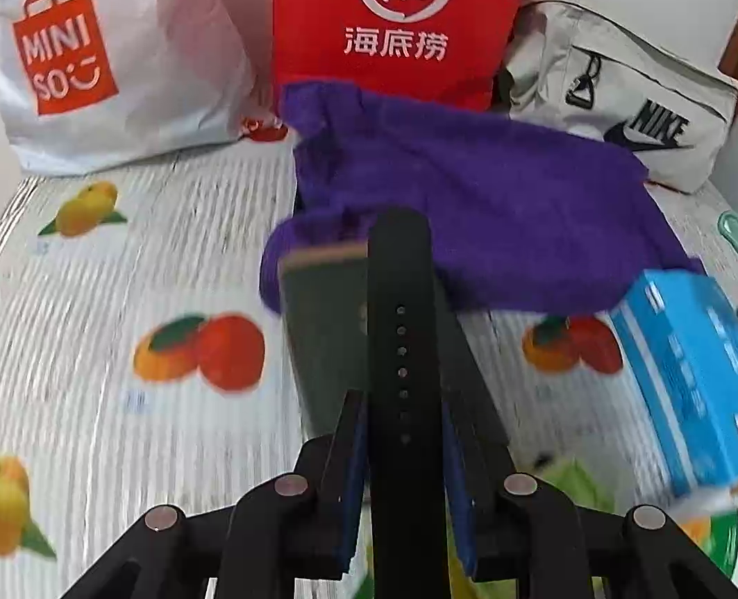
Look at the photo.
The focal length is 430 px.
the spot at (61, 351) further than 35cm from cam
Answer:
No
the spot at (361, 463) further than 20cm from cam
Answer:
No
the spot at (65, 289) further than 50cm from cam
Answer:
No
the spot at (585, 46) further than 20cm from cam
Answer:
Yes
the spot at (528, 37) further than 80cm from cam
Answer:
No
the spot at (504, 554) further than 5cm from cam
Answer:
Yes
